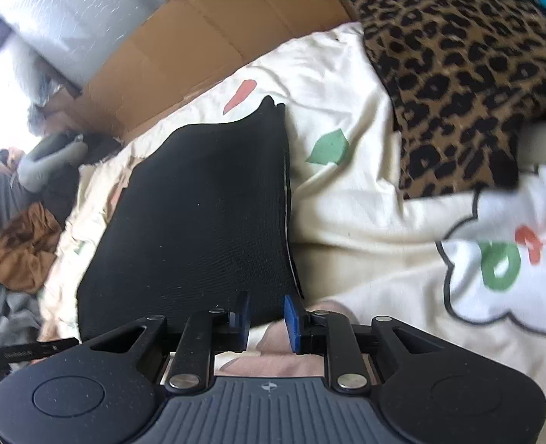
pixel (103, 281) distance to camera (cm) ... 31.1
depth at pixel (55, 65) (cm) ... 59.6
pixel (152, 282) depth (cm) ... 25.4
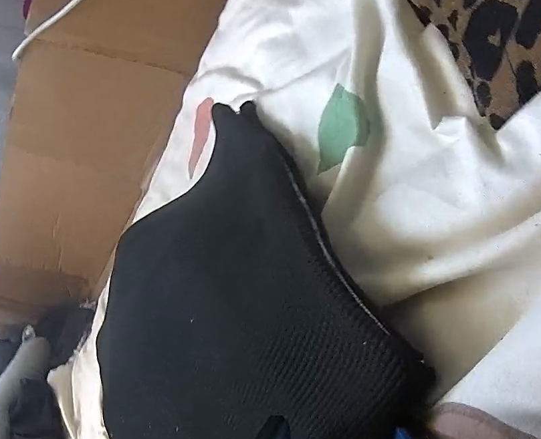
pixel (312, 435) distance to camera (cm) ... 13.9
depth at pixel (413, 379) (cm) ... 12.2
pixel (414, 59) depth (cm) ... 18.6
